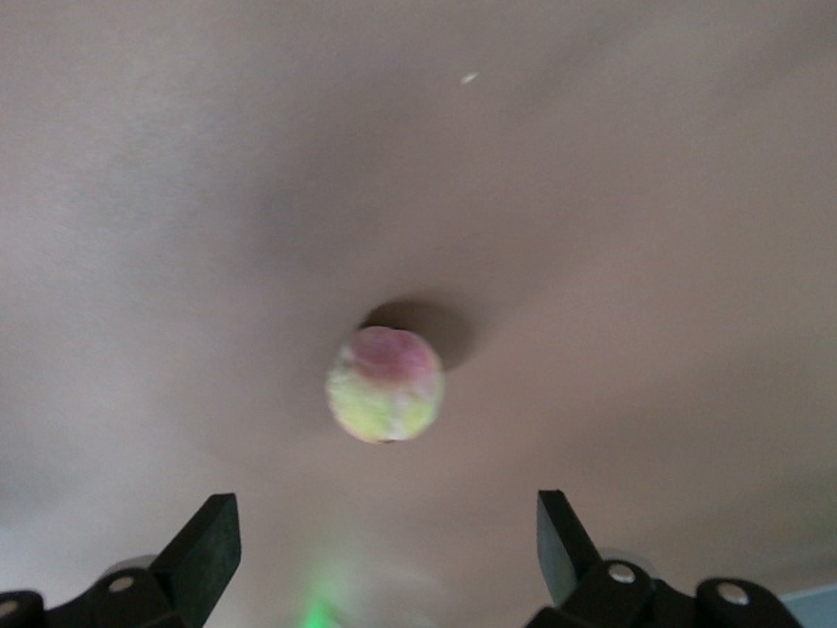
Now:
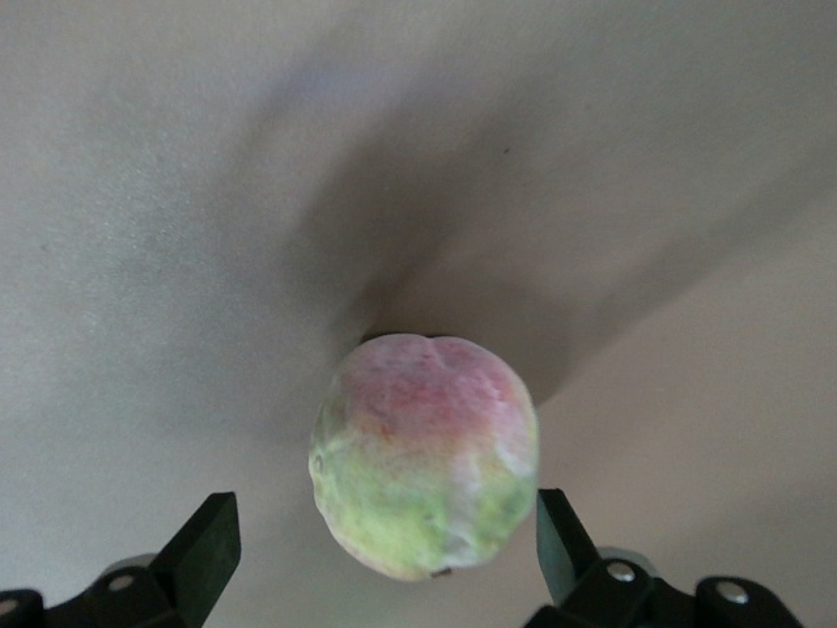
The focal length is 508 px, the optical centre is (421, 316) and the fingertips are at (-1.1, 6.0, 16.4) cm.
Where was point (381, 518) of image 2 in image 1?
[361, 413]
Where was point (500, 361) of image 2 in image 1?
[426, 346]
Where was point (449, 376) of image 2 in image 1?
[398, 352]
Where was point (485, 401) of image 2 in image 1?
[413, 366]
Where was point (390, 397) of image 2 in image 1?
[370, 359]
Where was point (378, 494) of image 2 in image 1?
[360, 402]
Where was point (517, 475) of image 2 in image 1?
[425, 400]
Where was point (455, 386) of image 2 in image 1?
[400, 357]
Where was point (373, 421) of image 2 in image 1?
[361, 370]
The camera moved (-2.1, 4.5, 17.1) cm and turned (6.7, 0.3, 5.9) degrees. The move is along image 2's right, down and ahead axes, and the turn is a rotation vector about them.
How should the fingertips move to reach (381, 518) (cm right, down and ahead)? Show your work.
In image 1: (361, 413)
Lens distortion: small
Corrected for the turn = (361, 413) rotated by (-6.7, -0.3, -5.9) degrees = (370, 482)
Parallax in y = 482 - 518 = -36 px
Pixels from centre = 482 - 316 = 166 px
Depth = (focal length * move down - pixels from centre * move ahead) / parallax = (508 * 4.5 - 166 * 17.1) / (-36) = (2286 - 2838.6) / (-36) = -552.6 / (-36) = 15.4 cm
Right of the camera = (x - centre x) * depth / focal length = (381 - 421) * 15.4 / 508 = -1.2 cm
Down from the camera = (y - centre y) * depth / focal length = (518 - 316) * 15.4 / 508 = 6.1 cm
From the fingertips = (right, down, depth) - fingertips = (-1.2, 6.1, 15.4) - (-1.1, 6.0, 16.4) = (-0.1, 0.1, -1.0) cm
Between the fingers? yes
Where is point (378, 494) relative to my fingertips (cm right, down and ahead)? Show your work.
In image 1: (360, 402)
Lens distortion: small
Corrected for the turn = (360, 402) rotated by (-6.7, -0.3, -5.9) degrees = (368, 471)
Parallax in y = 471 - 494 = -23 px
Pixels from centre = 471 - 316 = 155 px
Depth = (focal length * move down - pixels from centre * move ahead) / parallax = (508 * 4.5 - 155 * 17.1) / (-23) = (2286 - 2650.5) / (-23) = -364.5 / (-23) = 15.8 cm
Right of the camera = (x - centre x) * depth / focal length = (378 - 421) * 15.8 / 508 = -1.3 cm
Down from the camera = (y - centre y) * depth / focal length = (494 - 316) * 15.8 / 508 = 5.5 cm
From the fingertips = (right, down, depth) - fingertips = (-1.3, 5.5, 15.8) - (-1.1, 6.0, 16.4) = (-0.2, -0.5, -0.6) cm
Between the fingers? yes
